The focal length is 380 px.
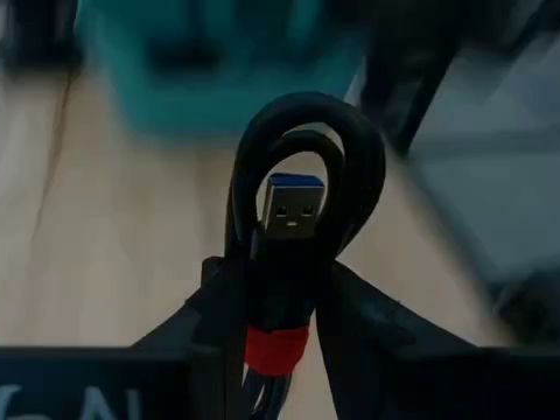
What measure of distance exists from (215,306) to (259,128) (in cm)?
4.3

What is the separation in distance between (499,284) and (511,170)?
6.346 ft

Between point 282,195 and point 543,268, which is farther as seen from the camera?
point 543,268

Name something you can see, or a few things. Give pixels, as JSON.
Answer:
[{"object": "red tie", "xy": [277, 348]}, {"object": "bundled cable", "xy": [286, 252]}]

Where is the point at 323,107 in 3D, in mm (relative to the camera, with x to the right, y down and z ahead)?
(10, -23, 87)

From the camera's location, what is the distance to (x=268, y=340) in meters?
0.103

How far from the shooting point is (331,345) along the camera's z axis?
0.089 meters

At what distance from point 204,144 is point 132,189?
0.311 feet

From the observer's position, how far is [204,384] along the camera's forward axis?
4.7 centimetres

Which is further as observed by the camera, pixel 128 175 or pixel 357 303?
pixel 128 175

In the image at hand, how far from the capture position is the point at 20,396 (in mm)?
32

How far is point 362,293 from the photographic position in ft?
0.271

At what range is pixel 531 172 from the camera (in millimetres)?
1961

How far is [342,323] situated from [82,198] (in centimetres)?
31.4

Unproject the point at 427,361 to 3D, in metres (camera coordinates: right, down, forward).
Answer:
(0.021, 0.022, 0.056)

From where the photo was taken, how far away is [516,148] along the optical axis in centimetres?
209.4

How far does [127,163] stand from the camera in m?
0.365
